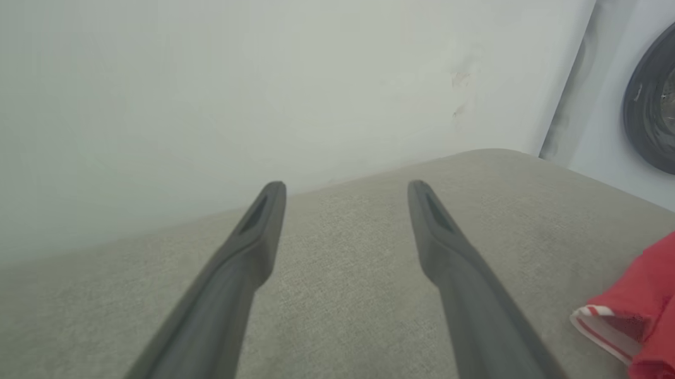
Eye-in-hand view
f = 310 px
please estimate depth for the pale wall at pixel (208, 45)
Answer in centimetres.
39.2 cm.

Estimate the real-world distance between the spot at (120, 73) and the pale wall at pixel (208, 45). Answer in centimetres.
10.4 cm.

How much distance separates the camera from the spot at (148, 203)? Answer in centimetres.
43.9 cm.

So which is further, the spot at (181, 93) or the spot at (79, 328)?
The spot at (181, 93).

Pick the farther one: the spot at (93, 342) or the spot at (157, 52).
The spot at (157, 52).

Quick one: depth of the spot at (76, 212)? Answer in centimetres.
40.0 cm.

